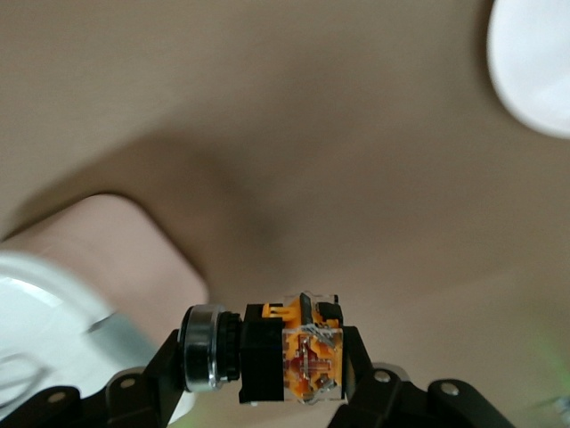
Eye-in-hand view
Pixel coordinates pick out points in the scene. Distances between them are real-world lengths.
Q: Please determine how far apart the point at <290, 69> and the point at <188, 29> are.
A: 0.09 metres
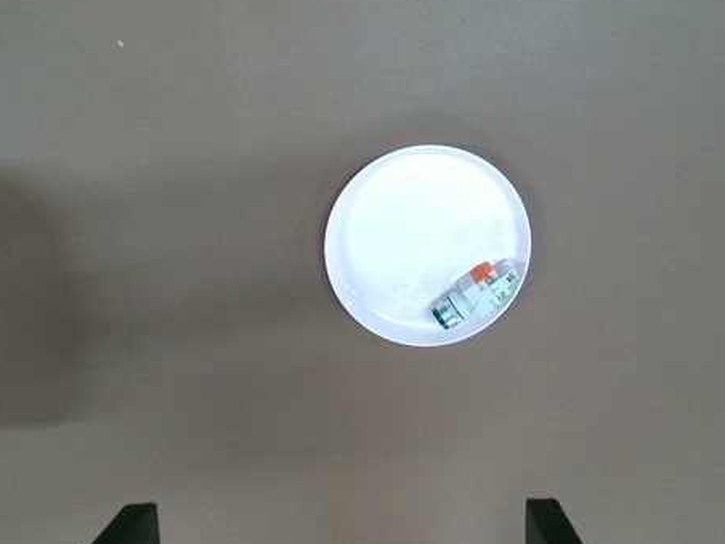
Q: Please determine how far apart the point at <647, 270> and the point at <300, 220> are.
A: 0.33 metres
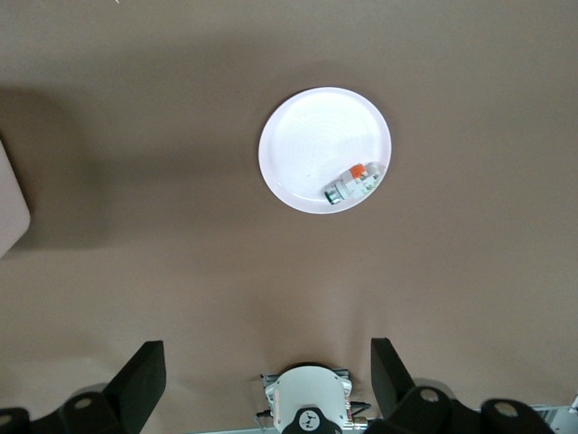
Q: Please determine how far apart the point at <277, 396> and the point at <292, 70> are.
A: 0.63 metres
